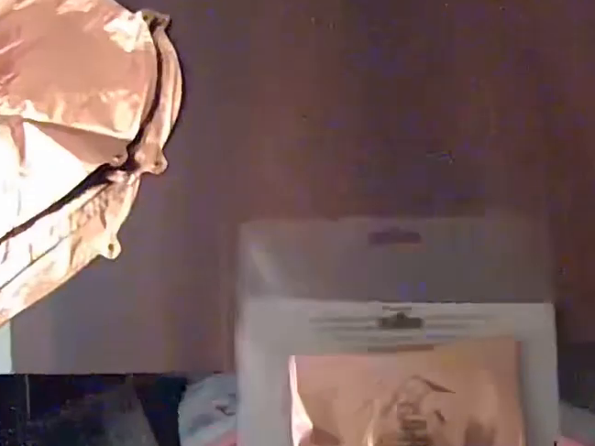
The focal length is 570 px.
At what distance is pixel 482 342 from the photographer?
12.58 inches

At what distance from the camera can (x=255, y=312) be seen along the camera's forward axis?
34.1 cm

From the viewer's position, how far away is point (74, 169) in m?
0.375

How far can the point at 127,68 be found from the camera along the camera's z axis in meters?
0.389

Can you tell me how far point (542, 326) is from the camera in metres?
0.320

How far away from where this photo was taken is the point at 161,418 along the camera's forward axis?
32.2cm

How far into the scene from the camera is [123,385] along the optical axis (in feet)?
1.099

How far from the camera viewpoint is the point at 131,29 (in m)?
0.397

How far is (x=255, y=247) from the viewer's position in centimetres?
35.9
